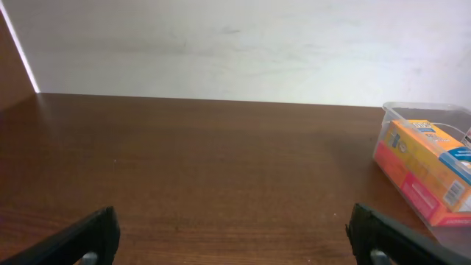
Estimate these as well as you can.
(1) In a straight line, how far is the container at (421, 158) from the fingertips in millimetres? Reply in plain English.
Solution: The container sits 325 millimeters from the gripper's fingertips.
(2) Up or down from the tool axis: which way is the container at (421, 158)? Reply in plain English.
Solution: The gripper should go down.
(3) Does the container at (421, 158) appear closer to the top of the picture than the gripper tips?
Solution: Yes.
